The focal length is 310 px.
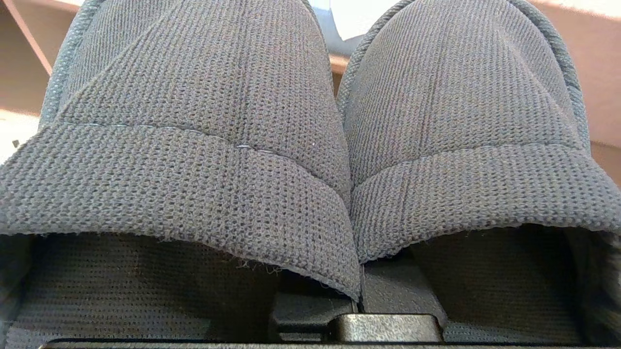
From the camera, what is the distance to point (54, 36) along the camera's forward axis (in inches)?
25.42

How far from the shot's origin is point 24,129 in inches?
35.38
